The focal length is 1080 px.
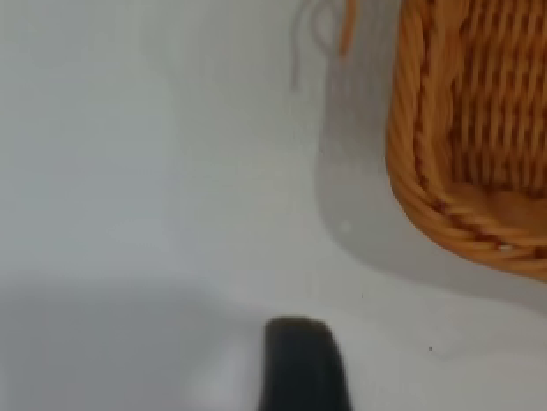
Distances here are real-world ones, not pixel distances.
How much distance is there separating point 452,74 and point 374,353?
11.4 cm

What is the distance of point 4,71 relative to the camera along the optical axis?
436 mm

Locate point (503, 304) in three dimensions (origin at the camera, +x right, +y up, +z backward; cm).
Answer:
(9.0, -3.9, -44.1)

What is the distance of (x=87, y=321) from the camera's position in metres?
0.427

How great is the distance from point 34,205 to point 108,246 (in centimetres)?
3.4

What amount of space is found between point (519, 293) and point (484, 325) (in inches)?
0.75

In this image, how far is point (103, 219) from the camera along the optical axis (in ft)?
1.417

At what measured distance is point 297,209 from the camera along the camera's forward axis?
0.439 meters

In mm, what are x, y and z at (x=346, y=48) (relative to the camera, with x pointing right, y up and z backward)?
(30, 65, -448)

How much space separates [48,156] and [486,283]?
18.2 cm

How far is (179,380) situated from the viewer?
1.401 feet

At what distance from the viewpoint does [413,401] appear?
434 millimetres

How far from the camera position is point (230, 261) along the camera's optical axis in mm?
434

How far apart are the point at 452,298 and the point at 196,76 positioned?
0.445 ft

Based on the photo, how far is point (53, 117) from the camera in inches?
17.14

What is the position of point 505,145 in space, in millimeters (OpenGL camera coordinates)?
(89, 24, -430)

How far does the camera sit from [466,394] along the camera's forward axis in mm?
436

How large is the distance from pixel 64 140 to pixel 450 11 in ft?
0.541
